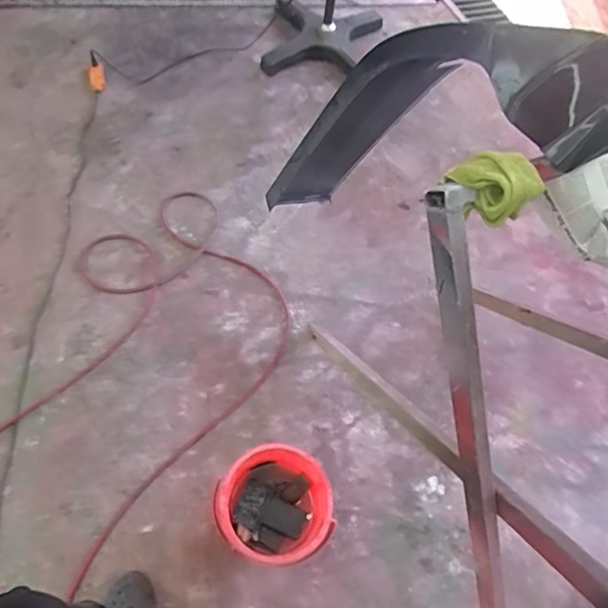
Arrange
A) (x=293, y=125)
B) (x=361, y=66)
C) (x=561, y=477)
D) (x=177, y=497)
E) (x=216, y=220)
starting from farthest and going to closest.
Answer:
(x=293, y=125)
(x=216, y=220)
(x=561, y=477)
(x=177, y=497)
(x=361, y=66)

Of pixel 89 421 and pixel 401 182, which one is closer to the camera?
pixel 89 421

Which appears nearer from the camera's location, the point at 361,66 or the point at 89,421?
the point at 361,66

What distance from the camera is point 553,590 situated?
134.5 cm

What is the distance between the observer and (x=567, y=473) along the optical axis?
4.945 feet

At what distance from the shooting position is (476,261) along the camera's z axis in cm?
183.9

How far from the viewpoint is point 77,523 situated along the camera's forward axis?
4.306ft

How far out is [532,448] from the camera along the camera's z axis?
153.0cm

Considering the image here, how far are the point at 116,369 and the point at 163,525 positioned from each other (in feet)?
1.508

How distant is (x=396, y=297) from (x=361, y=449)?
54.2 centimetres

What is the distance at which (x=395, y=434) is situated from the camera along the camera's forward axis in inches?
58.21

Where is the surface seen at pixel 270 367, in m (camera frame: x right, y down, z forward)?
(-0.103, 0.194, 1.562)

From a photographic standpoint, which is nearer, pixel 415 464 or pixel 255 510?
pixel 255 510

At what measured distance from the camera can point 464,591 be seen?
1341mm

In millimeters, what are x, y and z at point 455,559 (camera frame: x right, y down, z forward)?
(401, 676, 1360)

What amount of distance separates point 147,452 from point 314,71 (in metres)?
1.693

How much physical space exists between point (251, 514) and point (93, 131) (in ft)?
5.212

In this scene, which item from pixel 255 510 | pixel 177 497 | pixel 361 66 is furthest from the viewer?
pixel 177 497

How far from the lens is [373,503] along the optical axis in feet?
4.617

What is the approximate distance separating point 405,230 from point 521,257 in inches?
17.11

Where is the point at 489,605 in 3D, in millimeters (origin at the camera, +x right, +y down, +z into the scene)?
(328, 535, 908)

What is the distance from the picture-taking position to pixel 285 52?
226.6 centimetres

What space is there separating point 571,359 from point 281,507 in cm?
111.1
